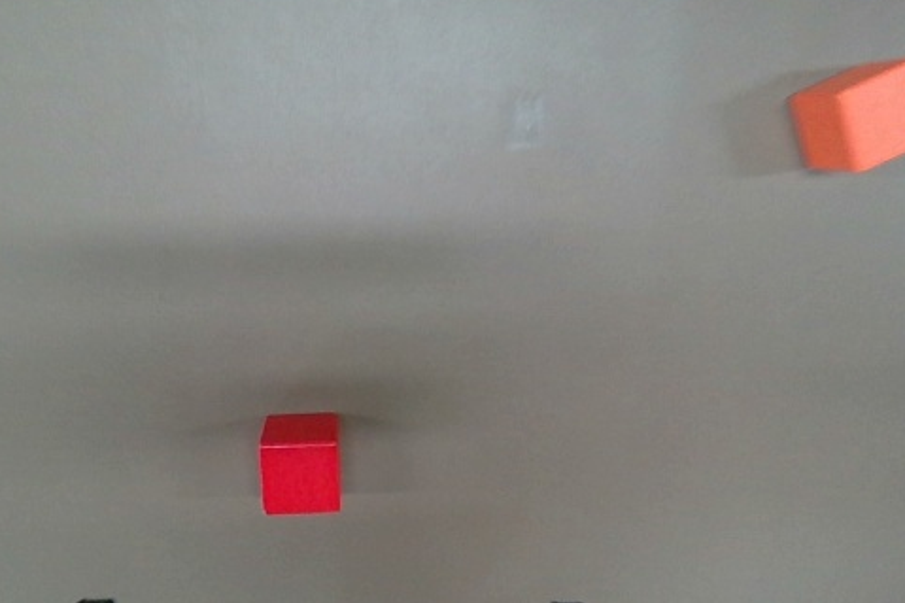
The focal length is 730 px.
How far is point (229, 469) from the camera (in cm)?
50.2
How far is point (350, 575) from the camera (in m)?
0.529
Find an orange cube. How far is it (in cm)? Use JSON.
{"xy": [873, 112], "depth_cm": 41.3}
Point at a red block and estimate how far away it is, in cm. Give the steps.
Pixel: (297, 447)
Edge pixels: (298, 414), (301, 512)
Span in pixels = sqrt((301 - 298)^2 + (512 - 414)^2) = 98 px
Physical span ≈ 6.4 cm
Distance from the camera = focal length * physical span / span in pixels = 730 * 6.4 / 98 = 47.7 cm
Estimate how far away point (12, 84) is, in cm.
42.9
